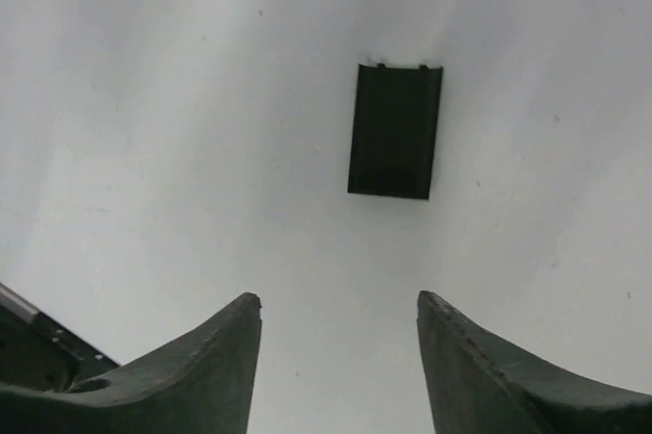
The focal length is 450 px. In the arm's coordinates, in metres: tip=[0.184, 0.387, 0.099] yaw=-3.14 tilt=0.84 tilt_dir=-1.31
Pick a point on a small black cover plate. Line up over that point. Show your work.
Small black cover plate: pixel (399, 91)
Spot straight below the gripper: (382, 272)
Gap right in the picture ≈ 0.008 m
Gap up in the picture ≈ 0.088 m
Picture right, in the arm's axes = (cos(yaw), sin(yaw)) = (cos(-3.14), sin(-3.14)) = (-1.000, -0.002)
Picture up, in the arm's axes = (-sin(yaw), cos(yaw)) = (0.002, -1.000)
Move = gap right × picture right + gap up × picture up = 0.008 × (-1.000, -0.002) + 0.088 × (0.002, -1.000) = (-0.008, -0.088) m
New position = tip + move = (0.184, 0.387) + (-0.008, -0.088) = (0.176, 0.299) m
Distance to move = √((-0.008)² + (-0.088)²) = 0.088 m
Lined up to begin with (within 0.02 m)? 0.088 ≥ 0.02, so no
